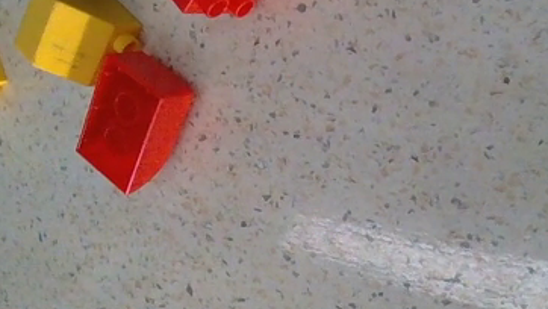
To centre the small red lego seen at <133, 118> in the photo, should the camera be panned right or left?
Options: left | right
-> left
Should a rope on the small red lego seen at <133, 118> be pulled leftwards to centre it in the frame?
Options: no | yes
-> no
